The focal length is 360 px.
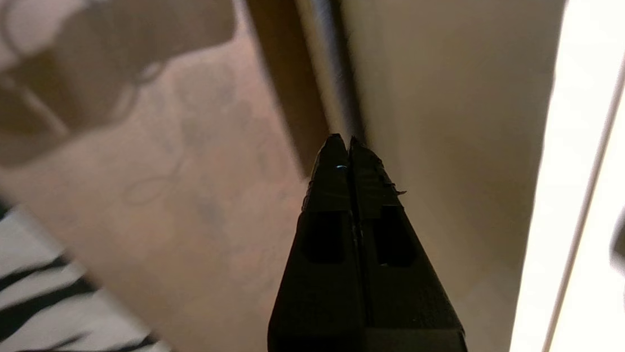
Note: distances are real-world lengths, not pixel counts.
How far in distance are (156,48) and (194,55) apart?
0.145ft

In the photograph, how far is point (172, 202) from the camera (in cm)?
57.0

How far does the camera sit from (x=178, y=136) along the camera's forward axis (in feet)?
1.675

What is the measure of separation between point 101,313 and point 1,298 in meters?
0.146

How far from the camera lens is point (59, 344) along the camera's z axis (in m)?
0.654

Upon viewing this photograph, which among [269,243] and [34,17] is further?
[269,243]

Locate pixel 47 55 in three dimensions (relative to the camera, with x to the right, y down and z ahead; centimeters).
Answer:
(-30.3, -13.8, 41.3)

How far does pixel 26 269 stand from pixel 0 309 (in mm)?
96

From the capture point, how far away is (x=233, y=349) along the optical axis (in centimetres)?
81.6

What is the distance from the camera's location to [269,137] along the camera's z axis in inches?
21.61

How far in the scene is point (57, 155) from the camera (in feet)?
1.570

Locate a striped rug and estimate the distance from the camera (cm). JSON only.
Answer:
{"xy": [18, 293], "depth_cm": 57.2}

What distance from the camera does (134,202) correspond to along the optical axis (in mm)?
550

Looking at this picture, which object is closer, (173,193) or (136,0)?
(136,0)

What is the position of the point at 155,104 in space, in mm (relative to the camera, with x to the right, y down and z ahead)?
(-206, -94, 478)

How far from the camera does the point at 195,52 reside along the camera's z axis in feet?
1.491

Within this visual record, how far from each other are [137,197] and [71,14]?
258 mm
